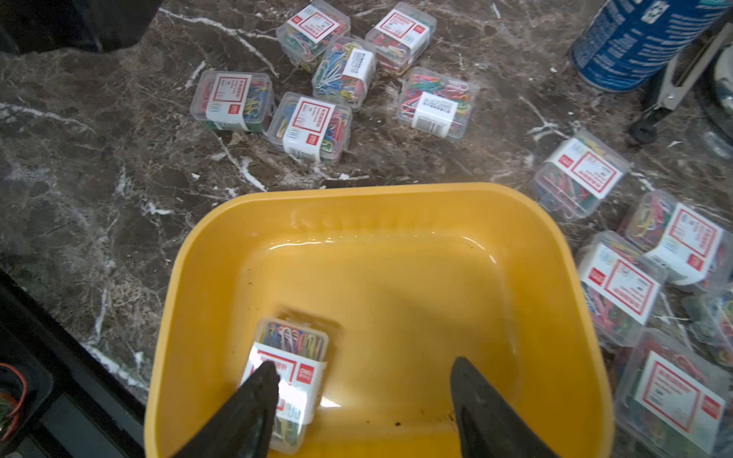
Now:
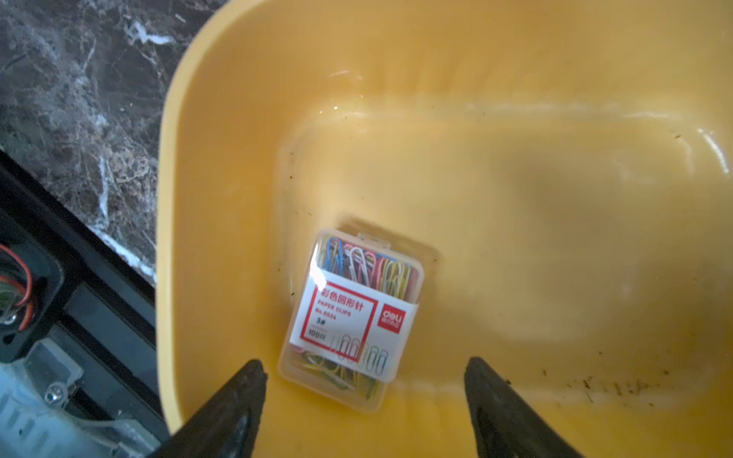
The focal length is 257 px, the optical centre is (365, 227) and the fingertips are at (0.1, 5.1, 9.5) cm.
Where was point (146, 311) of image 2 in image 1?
[115, 411]
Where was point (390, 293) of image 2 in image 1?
[307, 356]
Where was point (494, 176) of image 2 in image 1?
[373, 275]
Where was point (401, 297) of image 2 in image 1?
[314, 358]
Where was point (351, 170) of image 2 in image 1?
[287, 277]
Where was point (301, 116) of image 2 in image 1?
[256, 248]
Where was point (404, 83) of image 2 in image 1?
[316, 227]
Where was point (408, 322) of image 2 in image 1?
[317, 375]
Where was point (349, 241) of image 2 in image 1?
[282, 323]
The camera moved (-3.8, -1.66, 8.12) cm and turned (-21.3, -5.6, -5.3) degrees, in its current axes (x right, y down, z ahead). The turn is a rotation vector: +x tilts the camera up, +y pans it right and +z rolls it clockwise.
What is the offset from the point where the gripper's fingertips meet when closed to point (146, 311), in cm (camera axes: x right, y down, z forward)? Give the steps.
Match in image 1: (115, 411)
Lens distortion: small, but non-square pixels can throw off triangulation
Depth ~ 15.3 cm
Right of the camera ~ -13.1 cm
Down from the camera ~ 4.7 cm
Offset = (right, down, depth) - fingertips = (-13.1, 4.7, 15.3) - (0.1, 5.1, 9.5) = (-13.2, -0.4, 5.8) cm
Is that point where the fingertips would close? no
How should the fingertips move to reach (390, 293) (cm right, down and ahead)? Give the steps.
Match in image 1: (307, 356)
Lens distortion: small
Without the rotation = (307, 356) rotated by (21.3, 5.6, 5.3) degrees = (331, 246)
Disparity in x = 331 - 390 = -59 px
Pixels from centre = 331 - 365 = -34 px
Depth = (focal length * move right - pixels from centre * move ahead) / disparity = (257 * (-3.8) - (-34) * 8.12) / (-59) = (-976.6 - (-276.08)) / (-59) = -700.52 / (-59) = 11.9 cm
Right of the camera ~ 1.2 cm
Down from the camera ~ 2.9 cm
Offset = (right, down, depth) - fingertips = (1.2, 2.9, 11.9) - (0.1, 5.1, 9.5) = (1.1, -2.2, 2.4) cm
Is that point where the fingertips would close? no
